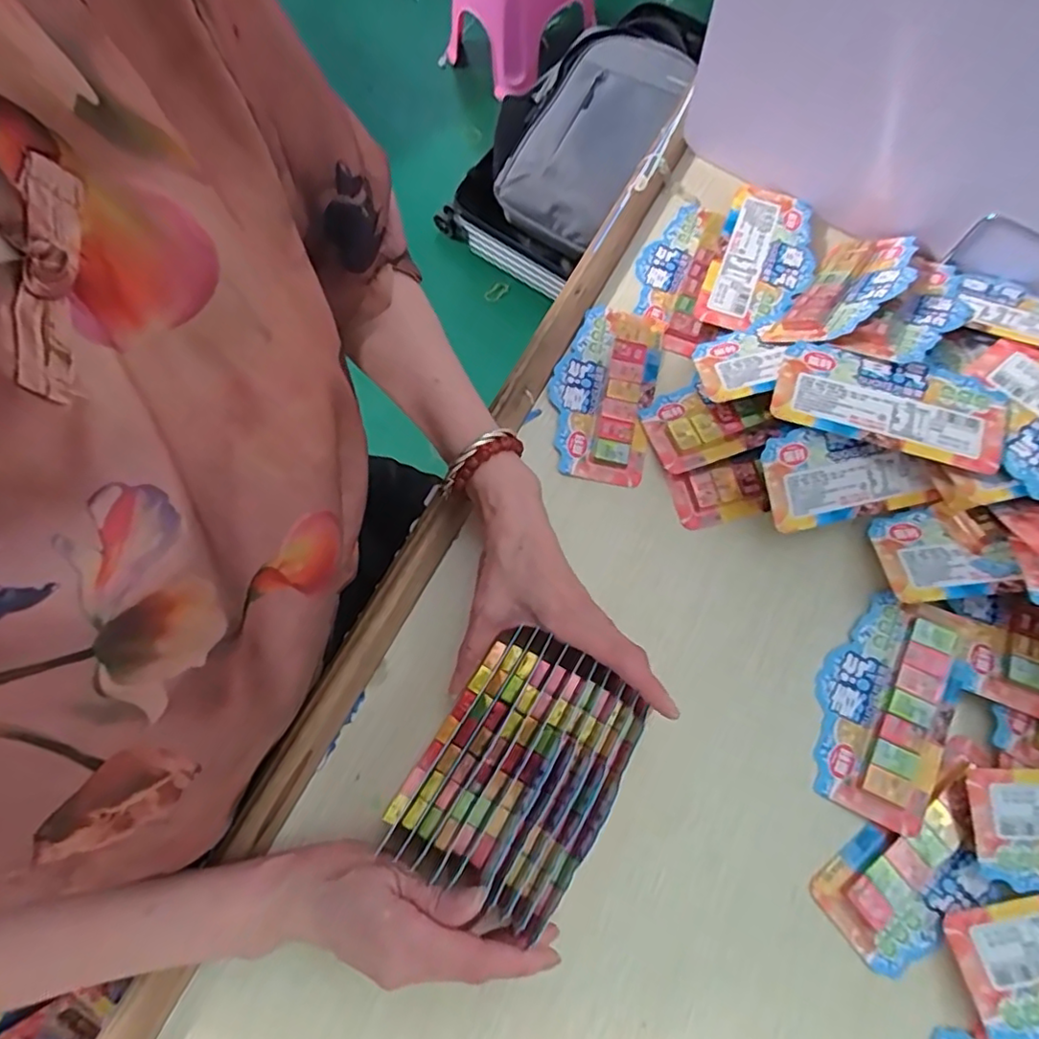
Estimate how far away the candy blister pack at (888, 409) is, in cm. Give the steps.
Endpoints: (779, 371), (1006, 431)
True span ≈ 16.0 cm
Span in the image = √((1006 − 779)² + (431 − 371)²) = 235 px
Focal length ≈ 610 px
Depth = focal length × true span / span in the image = 610 × 16.0 / 235 = 41.5 cm
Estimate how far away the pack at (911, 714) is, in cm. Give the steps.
Endpoints: (890, 594), (892, 832)
True span ≈ 15.3 cm
Span in the image = √((892 − 890)² + (832 − 594)²) = 238 px
Depth = focal length × true span / span in the image = 610 × 15.3 / 238 = 39.2 cm
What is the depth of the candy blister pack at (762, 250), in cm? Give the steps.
Endpoints: (787, 194), (739, 330)
True span ≈ 11.7 cm
Span in the image = √((787 − 739)² + (330 − 194)²) = 144 px
Depth = focal length × true span / span in the image = 610 × 11.7 / 144 = 49.6 cm
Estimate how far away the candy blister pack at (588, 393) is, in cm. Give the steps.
Endpoints: (614, 312), (586, 480)
True span ≈ 13.1 cm
Span in the image = √((614 − 586)² + (480 − 312)²) = 170 px
Depth = focal length × true span / span in the image = 610 × 13.1 / 170 = 47.0 cm
